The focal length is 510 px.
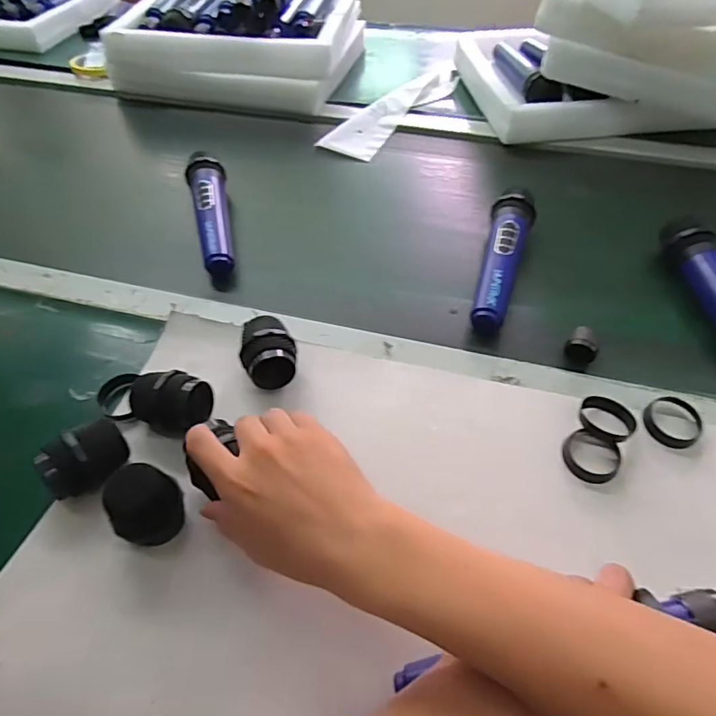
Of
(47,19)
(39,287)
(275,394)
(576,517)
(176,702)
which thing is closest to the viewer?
(176,702)

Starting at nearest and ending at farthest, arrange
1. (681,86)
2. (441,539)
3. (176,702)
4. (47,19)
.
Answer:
(441,539), (176,702), (681,86), (47,19)

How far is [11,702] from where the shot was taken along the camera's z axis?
312 mm

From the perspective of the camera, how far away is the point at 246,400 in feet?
1.429

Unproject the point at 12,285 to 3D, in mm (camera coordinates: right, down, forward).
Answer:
(-357, -75, 525)

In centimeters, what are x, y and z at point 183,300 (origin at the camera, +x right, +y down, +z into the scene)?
(-17.8, -5.9, 52.0)

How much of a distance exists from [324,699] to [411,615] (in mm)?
139

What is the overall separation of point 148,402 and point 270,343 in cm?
10.6

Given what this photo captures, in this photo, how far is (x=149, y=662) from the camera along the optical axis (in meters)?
0.328

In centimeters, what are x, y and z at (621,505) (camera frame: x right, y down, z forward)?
(19.7, 11.0, 38.4)

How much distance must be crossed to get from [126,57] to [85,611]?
30.53 inches

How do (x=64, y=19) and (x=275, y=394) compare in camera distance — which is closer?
(x=275, y=394)

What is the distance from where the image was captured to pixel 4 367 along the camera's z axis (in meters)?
0.480

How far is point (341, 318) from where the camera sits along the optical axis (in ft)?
2.003

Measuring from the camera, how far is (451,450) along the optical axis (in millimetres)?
417

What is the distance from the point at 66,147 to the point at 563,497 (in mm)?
1344

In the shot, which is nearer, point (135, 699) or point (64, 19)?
point (135, 699)

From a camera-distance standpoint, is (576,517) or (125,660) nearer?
(125,660)

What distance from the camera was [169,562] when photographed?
0.362m

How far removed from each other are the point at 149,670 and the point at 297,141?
76.2 centimetres

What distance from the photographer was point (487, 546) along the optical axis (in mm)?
376

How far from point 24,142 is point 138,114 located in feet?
1.746

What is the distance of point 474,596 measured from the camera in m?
0.240
